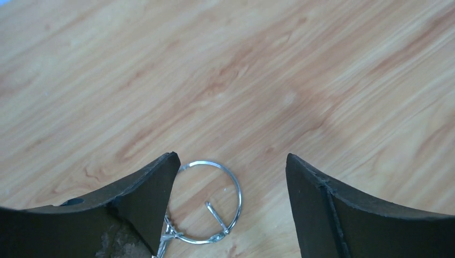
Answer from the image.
is the small silver key @ x=217, y=214 more right than the gripper fingers
A: No B: Yes
=> A
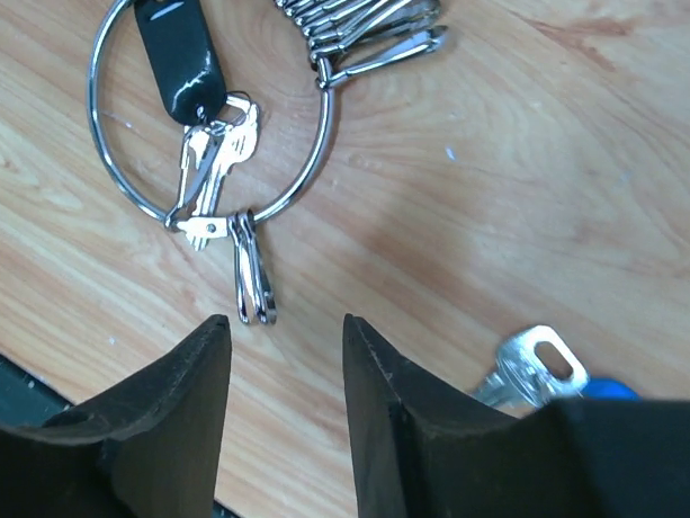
is the loose keys @ x=530, y=371 more right than the gripper fingers
A: Yes B: No
=> A
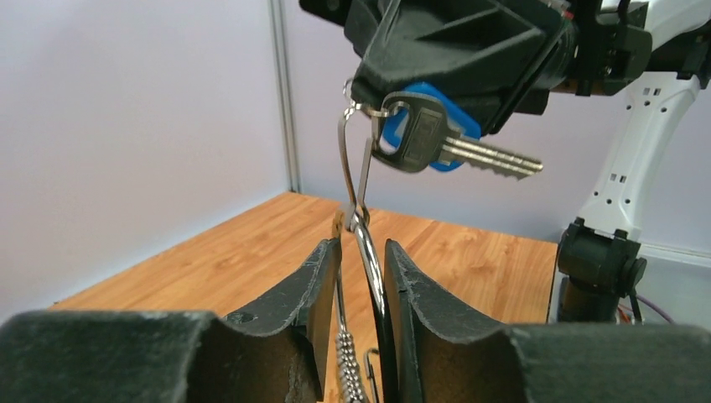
is the keys @ x=423, y=138 more right than the gripper fingers
A: No B: Yes
=> B
